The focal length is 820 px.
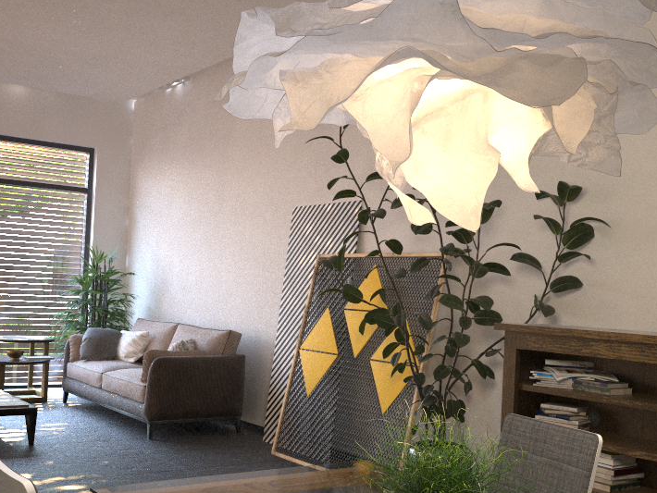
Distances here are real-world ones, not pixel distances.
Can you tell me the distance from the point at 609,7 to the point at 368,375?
189 inches

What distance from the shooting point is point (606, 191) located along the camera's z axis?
459cm

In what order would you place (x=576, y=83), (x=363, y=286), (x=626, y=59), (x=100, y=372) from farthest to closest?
(x=100, y=372)
(x=363, y=286)
(x=626, y=59)
(x=576, y=83)

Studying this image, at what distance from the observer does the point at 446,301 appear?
4591 mm

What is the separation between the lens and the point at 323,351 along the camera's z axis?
6242 mm

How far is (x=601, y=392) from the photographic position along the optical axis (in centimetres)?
415

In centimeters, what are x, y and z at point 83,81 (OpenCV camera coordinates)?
(-262, -176, 882)

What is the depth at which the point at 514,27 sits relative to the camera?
5.21ft

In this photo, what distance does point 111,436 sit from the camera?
6.79 m

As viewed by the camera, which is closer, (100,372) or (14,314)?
(100,372)

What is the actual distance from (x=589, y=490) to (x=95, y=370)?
6.24 meters

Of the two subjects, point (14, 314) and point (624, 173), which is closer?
point (624, 173)

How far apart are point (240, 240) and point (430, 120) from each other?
6.27m

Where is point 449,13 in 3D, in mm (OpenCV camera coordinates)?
(207, -400, 1429)

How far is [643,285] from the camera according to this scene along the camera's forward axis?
4.36 meters

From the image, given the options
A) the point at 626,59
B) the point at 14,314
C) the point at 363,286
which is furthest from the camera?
the point at 14,314

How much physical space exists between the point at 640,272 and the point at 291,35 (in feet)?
11.2

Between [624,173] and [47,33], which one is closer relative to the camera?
[624,173]

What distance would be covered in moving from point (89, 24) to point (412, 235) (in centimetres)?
328

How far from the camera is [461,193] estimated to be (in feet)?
5.73

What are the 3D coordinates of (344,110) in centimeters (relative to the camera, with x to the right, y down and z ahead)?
(4, -34, 205)

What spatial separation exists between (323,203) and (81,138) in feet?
14.2

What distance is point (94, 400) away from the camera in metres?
7.75
